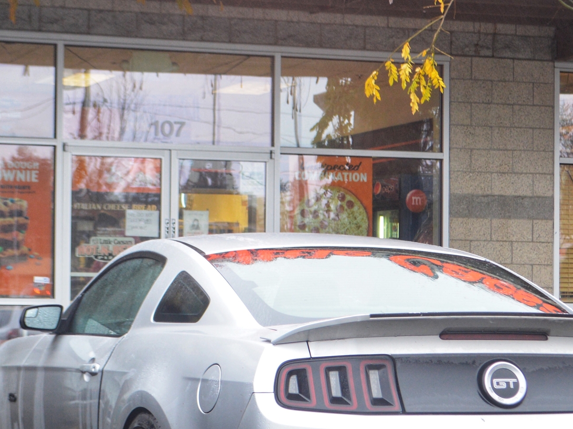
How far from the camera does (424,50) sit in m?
12.5

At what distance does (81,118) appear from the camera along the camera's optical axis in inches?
481

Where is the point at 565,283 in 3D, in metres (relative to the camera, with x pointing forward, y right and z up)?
(13.27, 2.83, -0.70)

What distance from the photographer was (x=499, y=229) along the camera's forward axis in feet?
42.6

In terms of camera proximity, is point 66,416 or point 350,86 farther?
point 350,86

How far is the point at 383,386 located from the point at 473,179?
339 inches

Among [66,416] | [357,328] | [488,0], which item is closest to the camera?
[357,328]

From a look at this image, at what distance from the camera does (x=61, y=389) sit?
6.07m

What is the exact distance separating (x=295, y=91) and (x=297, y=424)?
8.54 m

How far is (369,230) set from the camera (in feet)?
42.2

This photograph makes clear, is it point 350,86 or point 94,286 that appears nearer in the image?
point 94,286

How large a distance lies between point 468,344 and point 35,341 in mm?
2831

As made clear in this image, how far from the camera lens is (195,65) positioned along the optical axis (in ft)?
40.9

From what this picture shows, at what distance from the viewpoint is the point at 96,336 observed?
595 cm

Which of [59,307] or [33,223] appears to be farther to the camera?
[33,223]

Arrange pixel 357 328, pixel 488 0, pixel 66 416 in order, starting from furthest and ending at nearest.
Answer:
pixel 488 0 > pixel 66 416 > pixel 357 328

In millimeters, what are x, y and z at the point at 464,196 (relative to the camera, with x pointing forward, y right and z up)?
(12916, 1747, 180)

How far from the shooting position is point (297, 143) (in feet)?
41.6

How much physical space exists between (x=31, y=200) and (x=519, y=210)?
4.70m

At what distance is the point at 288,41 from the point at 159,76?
127cm

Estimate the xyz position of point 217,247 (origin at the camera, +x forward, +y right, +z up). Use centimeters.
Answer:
(564, -29, -14)

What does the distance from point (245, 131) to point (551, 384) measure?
813 centimetres

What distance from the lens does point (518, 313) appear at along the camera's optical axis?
506 cm
